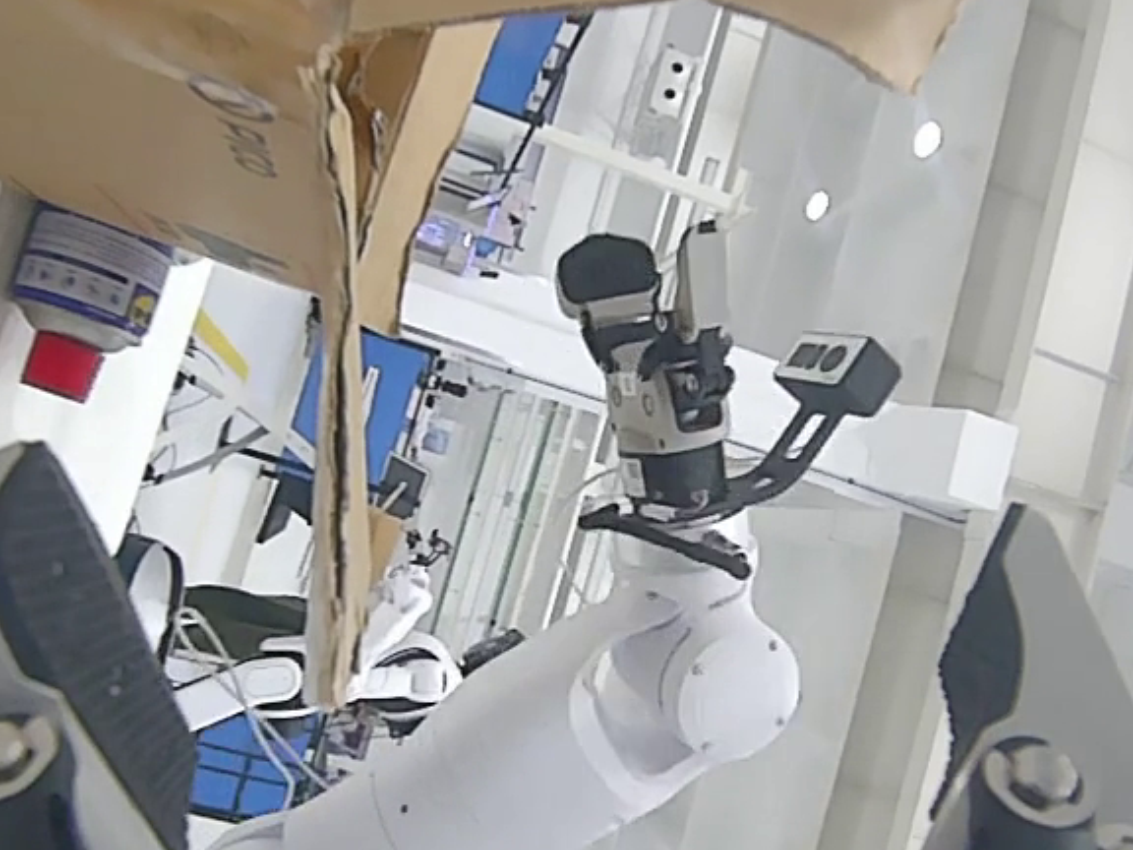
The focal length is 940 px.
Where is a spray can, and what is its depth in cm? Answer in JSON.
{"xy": [87, 286], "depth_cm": 44.2}
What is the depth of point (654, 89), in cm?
645.5
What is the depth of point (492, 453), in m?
7.312
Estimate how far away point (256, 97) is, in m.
0.181
